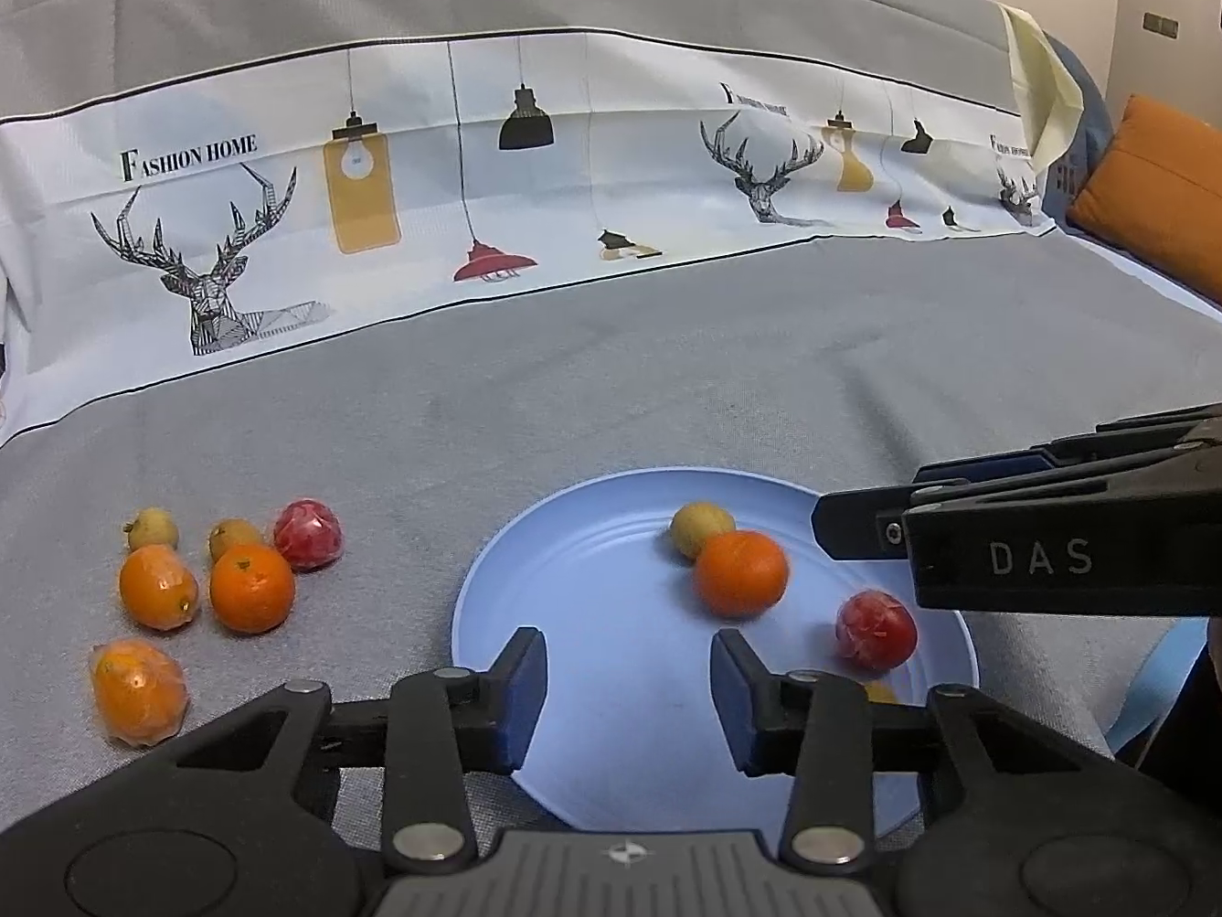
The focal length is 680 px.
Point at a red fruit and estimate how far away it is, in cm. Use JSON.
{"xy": [874, 626], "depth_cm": 24.6}
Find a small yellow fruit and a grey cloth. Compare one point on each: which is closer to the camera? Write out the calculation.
Small yellow fruit: at (700, 527), depth ≈ 29.5 cm
Grey cloth: at (743, 381), depth ≈ 45.4 cm
Compare the depths: 29.5 < 45.4
Answer: small yellow fruit
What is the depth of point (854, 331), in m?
0.542
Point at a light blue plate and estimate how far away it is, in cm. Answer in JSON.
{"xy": [597, 601], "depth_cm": 28.1}
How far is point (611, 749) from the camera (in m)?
0.223
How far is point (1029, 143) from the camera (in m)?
1.023
